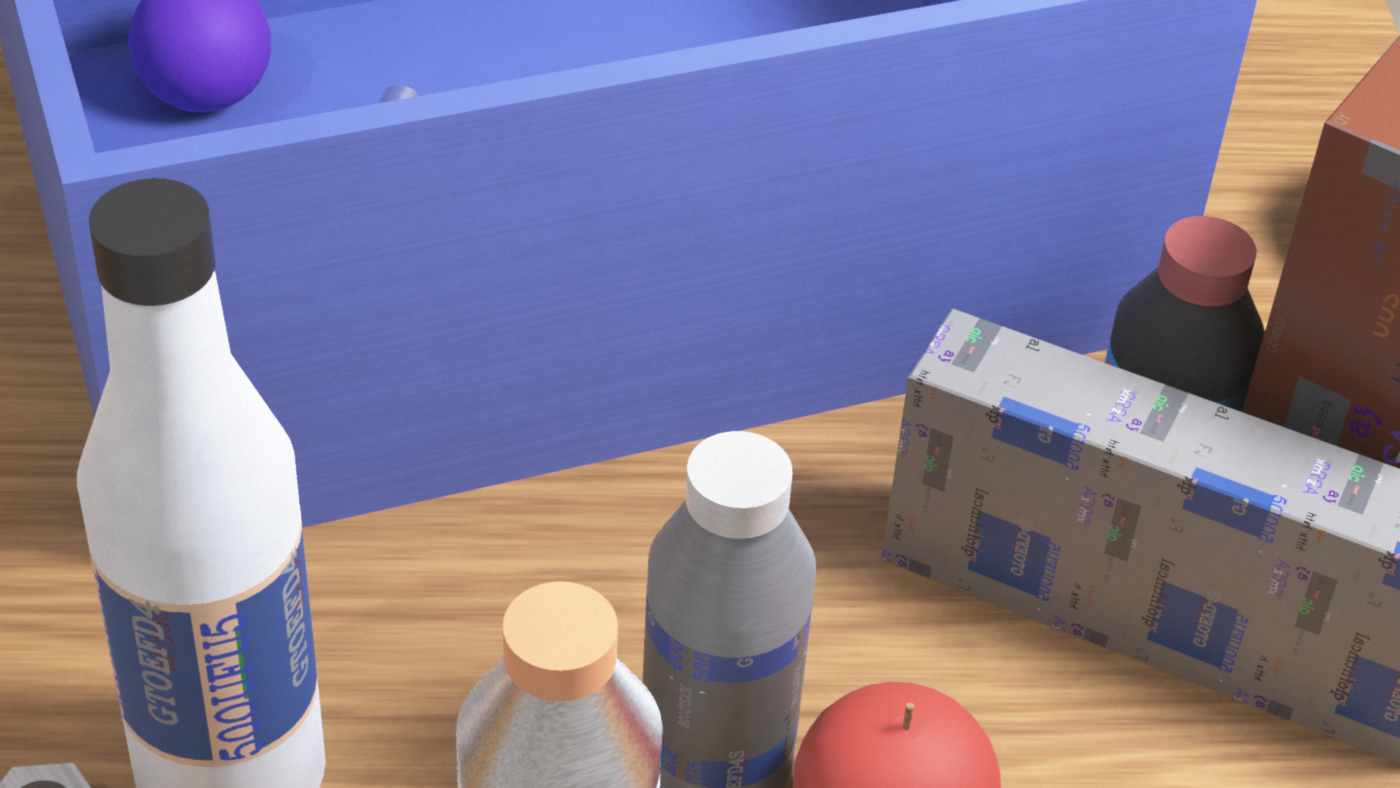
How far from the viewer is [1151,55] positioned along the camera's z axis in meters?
0.84

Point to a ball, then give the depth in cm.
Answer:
(200, 50), 97.5 cm

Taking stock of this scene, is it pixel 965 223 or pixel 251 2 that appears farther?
pixel 251 2

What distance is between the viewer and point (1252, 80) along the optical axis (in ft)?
3.50

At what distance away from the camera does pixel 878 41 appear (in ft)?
2.61

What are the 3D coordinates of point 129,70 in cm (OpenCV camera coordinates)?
(-23.8, -13.5, 103.2)

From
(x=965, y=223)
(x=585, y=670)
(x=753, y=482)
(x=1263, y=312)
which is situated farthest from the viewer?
(x=1263, y=312)

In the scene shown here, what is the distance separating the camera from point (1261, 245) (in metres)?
0.99

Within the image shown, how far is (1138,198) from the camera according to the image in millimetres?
889

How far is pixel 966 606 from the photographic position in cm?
84.8

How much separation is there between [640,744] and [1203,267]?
0.26 metres

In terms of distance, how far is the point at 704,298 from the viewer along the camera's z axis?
84.9cm

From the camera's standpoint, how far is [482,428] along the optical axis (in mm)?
856

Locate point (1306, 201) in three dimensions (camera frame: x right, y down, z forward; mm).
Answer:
(186, -59, 756)

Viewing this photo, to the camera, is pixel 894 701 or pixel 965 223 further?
pixel 965 223

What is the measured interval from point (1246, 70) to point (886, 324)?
0.900ft

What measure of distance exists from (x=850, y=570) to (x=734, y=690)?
131 millimetres

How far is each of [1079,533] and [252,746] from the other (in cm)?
27.4
